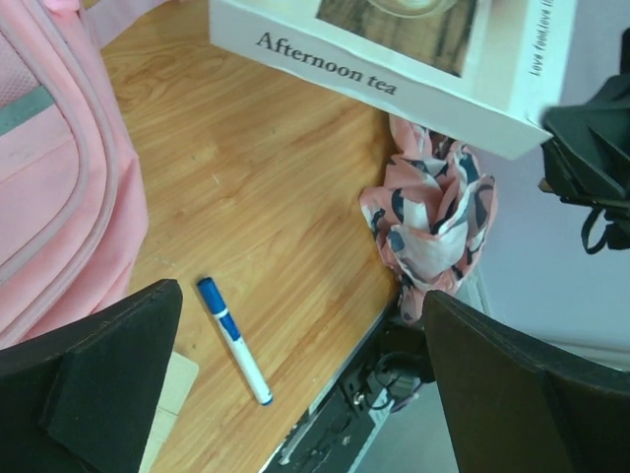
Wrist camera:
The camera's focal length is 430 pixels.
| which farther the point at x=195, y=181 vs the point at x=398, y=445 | the point at x=398, y=445 |
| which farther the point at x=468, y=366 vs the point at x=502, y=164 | the point at x=502, y=164 |
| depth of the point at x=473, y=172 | 672 mm |
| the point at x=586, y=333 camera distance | 749 mm |
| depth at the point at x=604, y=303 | 697 mm |
